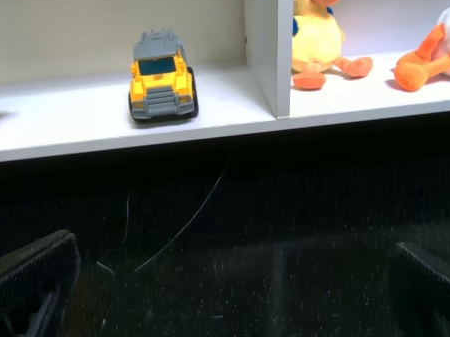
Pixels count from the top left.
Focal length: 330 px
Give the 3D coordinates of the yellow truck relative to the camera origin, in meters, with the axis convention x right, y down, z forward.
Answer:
[-0.047, -0.071, 0.285]
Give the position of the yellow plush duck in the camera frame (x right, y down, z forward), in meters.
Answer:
[0.108, -0.132, 0.341]
